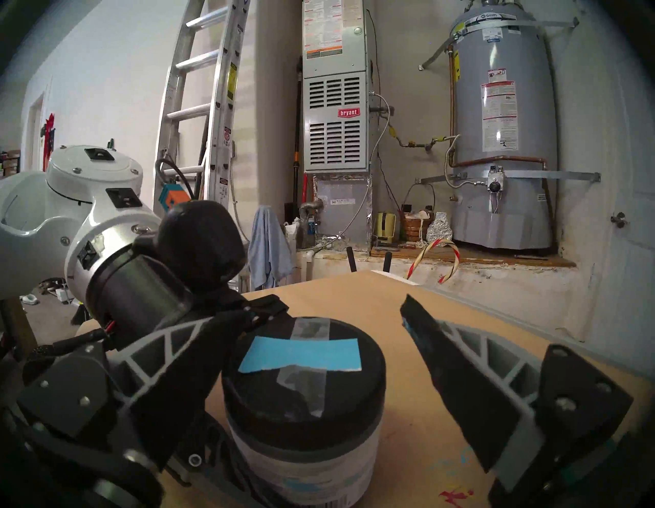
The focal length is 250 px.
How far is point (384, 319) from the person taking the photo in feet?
0.995

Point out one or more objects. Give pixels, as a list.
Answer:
- paint jar (305, 462)
- black lid (305, 386)

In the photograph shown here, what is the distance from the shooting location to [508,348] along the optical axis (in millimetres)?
68

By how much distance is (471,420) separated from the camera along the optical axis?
0.208ft

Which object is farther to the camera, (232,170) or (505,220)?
(232,170)

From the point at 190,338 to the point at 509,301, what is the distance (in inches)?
60.31

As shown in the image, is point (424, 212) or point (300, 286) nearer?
point (300, 286)

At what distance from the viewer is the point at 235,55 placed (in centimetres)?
116.0

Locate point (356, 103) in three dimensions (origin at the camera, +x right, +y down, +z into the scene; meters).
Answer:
(0.169, -0.753, 1.240)

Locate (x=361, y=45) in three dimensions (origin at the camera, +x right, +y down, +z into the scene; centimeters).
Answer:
(19.8, -105.8, 117.2)

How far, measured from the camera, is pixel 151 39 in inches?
61.38

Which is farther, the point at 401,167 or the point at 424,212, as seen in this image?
the point at 401,167

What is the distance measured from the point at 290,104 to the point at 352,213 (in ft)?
3.068

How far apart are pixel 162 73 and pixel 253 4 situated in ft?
2.874

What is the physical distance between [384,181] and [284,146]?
30.74 inches

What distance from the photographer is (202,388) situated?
0.260ft

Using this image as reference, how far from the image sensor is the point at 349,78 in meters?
1.221

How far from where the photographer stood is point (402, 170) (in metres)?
1.892
